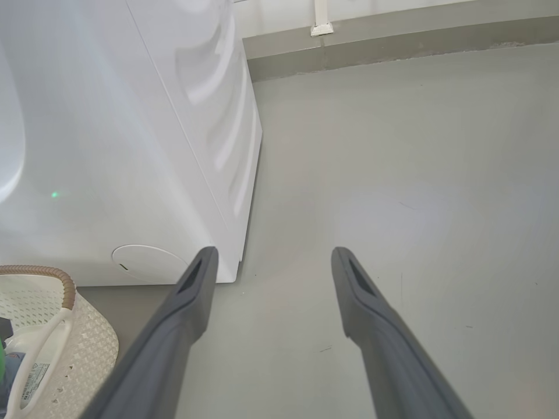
Give an estimate of the distance between the spot at pixel (220, 146) and the skirting strip located at (417, 41). Report lengths in cm. Just the number. -> 79.7
How much distance separates the camera from the basket located at (68, 291)? Report lengths in cm. Just the number. -> 30.5
Which is nearer to us in this shot, the skirting strip located at (417, 41) or the spot at pixel (27, 72)? -> spot at pixel (27, 72)
How distant is the basket located at (68, 291) from the spot at pixel (169, 248)? Report lengths in cm. Just the number. -> 11.8
Less than 10 centimeters from the camera: is that where the spot at pixel (7, 185) is? Write 1 for yes and 0 for no. -> 0
the depth at the spot at pixel (169, 248)? Report lengths in cm. Just the number. -> 35.0
